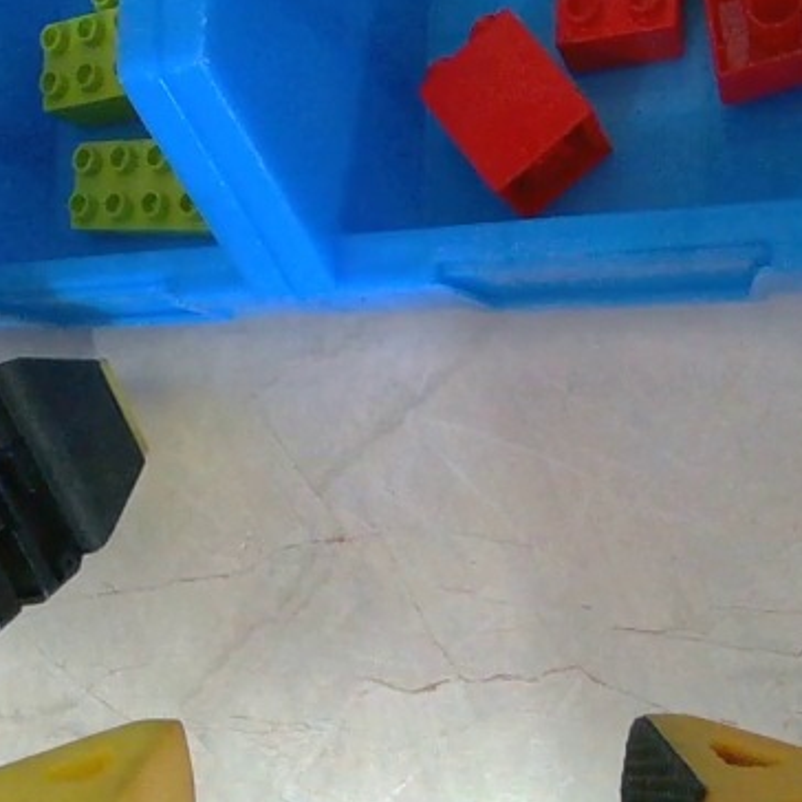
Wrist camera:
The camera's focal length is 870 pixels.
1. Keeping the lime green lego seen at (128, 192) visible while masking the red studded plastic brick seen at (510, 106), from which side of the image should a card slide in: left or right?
Right
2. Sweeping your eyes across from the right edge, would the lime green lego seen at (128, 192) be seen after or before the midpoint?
After
